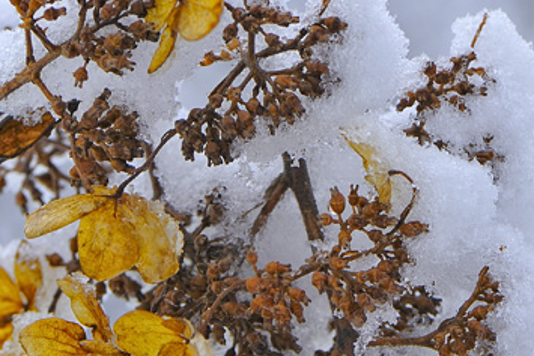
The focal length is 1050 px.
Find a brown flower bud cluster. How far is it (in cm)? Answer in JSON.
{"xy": [257, 78], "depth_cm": 19.0}
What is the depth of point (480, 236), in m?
0.202
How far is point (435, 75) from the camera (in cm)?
20.8
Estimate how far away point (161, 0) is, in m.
0.190
